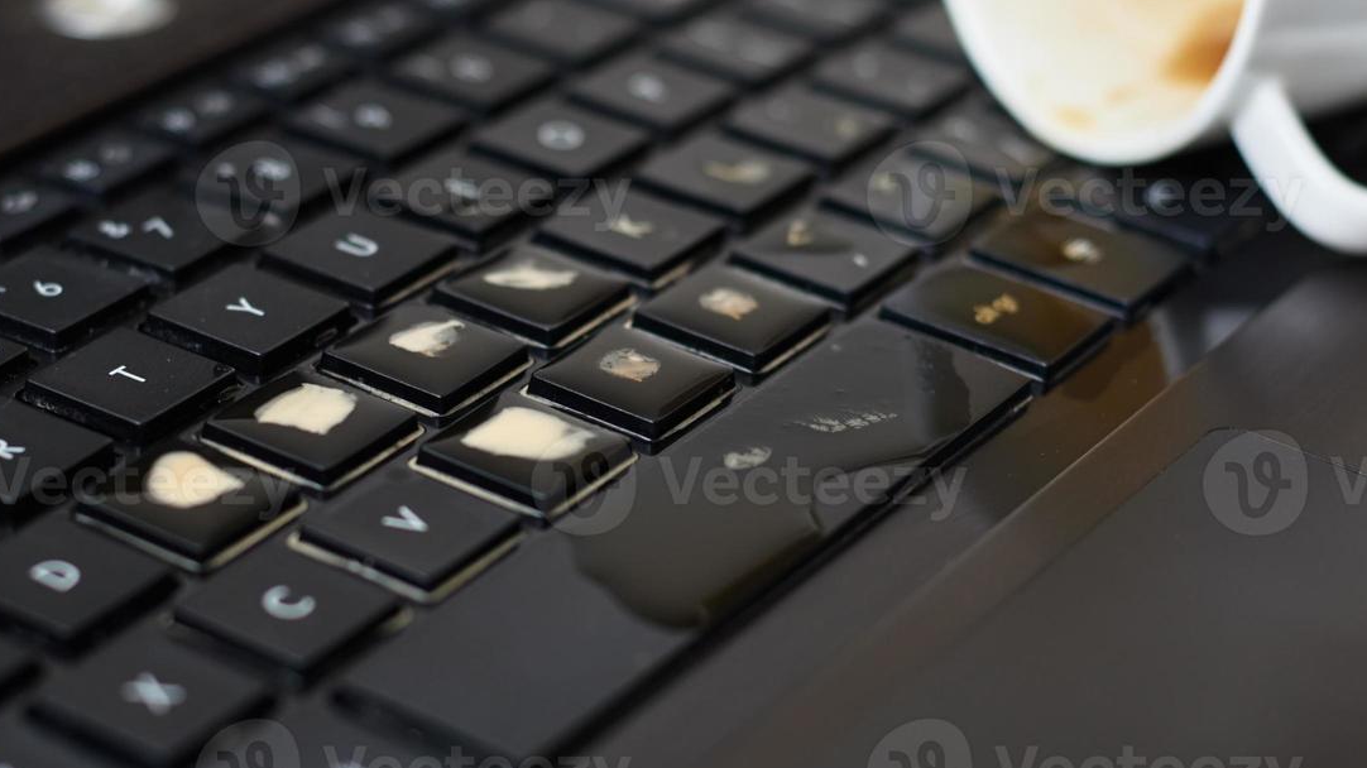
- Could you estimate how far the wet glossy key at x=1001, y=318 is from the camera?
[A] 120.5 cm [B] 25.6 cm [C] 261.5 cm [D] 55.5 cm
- B
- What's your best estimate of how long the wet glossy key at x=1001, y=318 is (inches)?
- 0.7 in
